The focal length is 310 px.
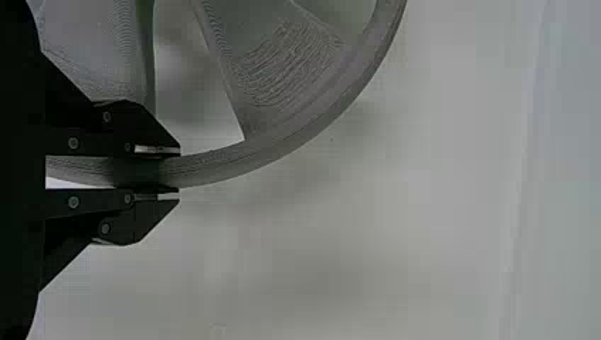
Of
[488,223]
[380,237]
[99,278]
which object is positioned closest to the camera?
[99,278]

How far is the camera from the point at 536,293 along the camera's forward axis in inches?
12.70

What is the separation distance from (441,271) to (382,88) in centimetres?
18.5

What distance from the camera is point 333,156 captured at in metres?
0.272

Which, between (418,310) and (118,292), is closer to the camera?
(118,292)

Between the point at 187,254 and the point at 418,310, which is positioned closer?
the point at 187,254

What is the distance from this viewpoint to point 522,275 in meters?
0.318

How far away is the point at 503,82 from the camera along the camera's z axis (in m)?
0.322

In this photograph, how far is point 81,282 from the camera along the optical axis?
22.2 cm

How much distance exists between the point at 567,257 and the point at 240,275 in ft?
1.169

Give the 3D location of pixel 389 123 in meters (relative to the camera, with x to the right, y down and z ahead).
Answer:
(0.081, -0.046, 0.287)

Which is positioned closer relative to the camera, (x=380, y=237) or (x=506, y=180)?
(x=380, y=237)

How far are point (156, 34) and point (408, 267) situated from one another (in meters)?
0.296

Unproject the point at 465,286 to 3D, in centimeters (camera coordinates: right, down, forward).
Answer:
(16.2, 11.3, 30.0)

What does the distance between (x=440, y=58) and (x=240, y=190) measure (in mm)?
234

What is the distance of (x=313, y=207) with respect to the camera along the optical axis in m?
0.266

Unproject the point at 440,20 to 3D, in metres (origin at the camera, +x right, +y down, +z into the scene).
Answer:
(0.140, -0.154, 0.307)

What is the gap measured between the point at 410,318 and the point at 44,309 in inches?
11.64

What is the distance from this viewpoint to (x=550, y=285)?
32.8 centimetres

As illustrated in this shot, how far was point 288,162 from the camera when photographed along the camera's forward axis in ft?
0.861

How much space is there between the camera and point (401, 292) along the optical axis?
28.3cm

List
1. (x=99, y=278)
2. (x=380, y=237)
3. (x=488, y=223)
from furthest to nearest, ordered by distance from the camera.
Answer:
(x=488, y=223), (x=380, y=237), (x=99, y=278)

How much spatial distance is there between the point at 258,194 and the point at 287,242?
0.156ft
